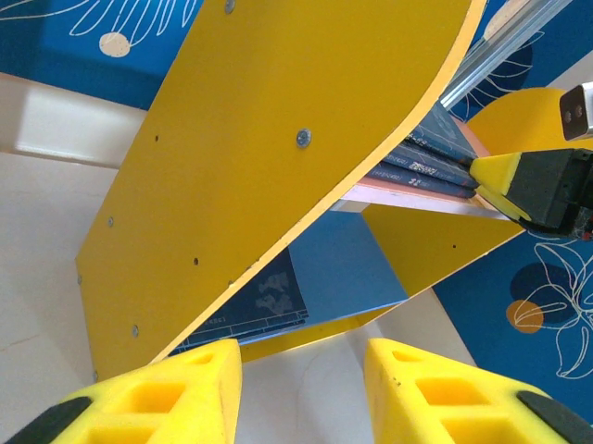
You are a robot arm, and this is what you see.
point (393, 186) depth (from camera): 220 mm
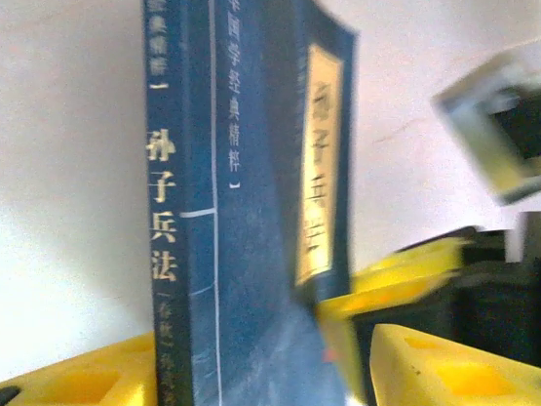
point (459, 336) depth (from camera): 118 mm
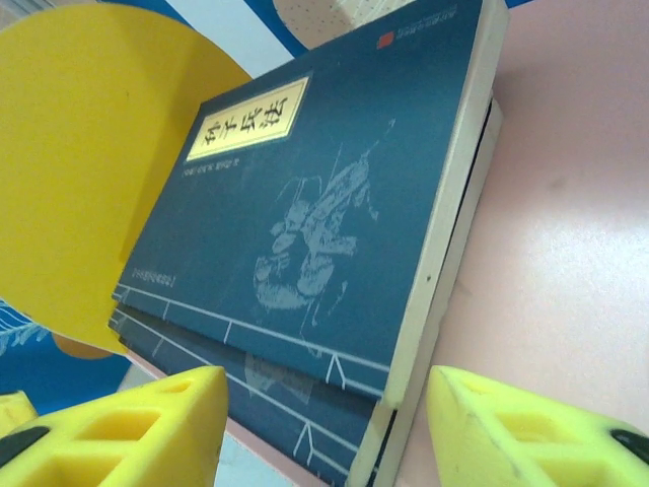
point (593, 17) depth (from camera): 131 mm
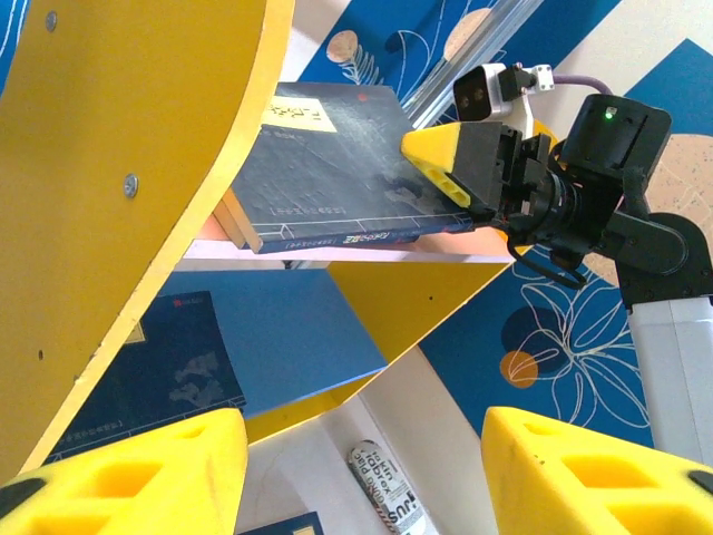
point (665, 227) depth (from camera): 314 mm
